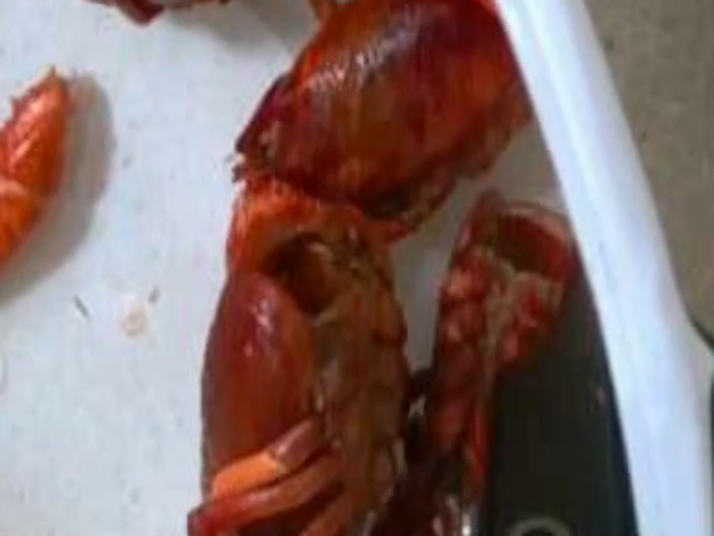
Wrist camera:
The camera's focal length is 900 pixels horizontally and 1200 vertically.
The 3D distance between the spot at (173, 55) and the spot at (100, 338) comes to 5 centimetres.
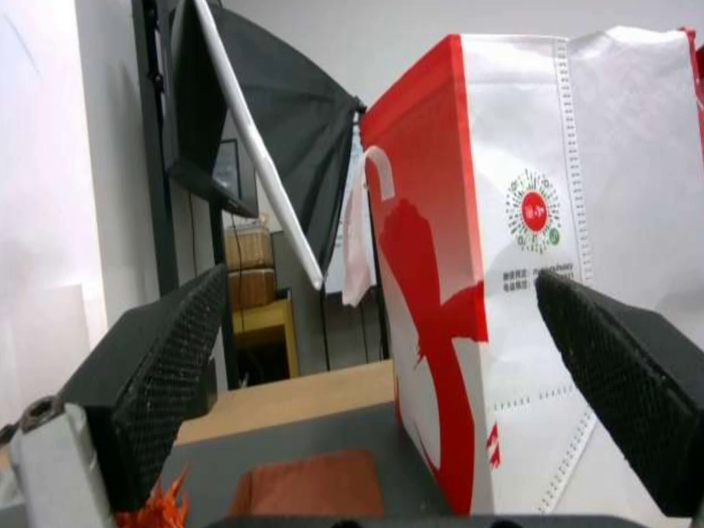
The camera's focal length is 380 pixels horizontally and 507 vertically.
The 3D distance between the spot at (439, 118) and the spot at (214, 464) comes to 54 centimetres.
